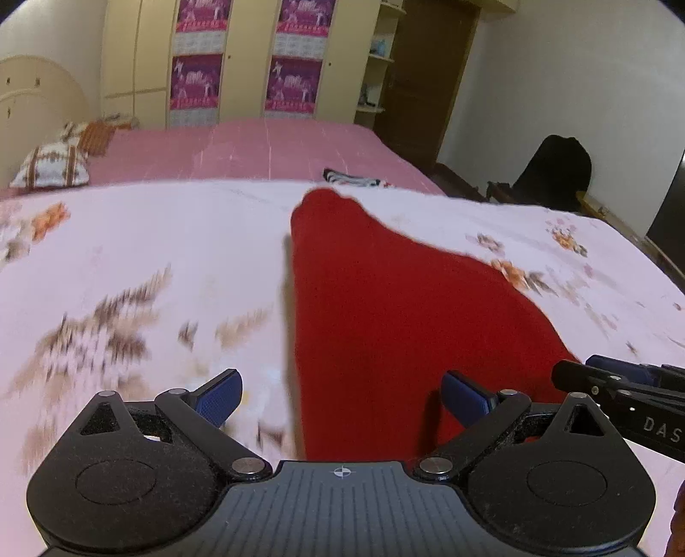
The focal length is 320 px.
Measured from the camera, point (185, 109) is 185 cm away.
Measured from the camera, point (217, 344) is 21 cm away.
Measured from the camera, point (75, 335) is 18 cm away.
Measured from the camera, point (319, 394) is 16 cm away.
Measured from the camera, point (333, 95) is 209 cm away.
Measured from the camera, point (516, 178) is 224 cm away.
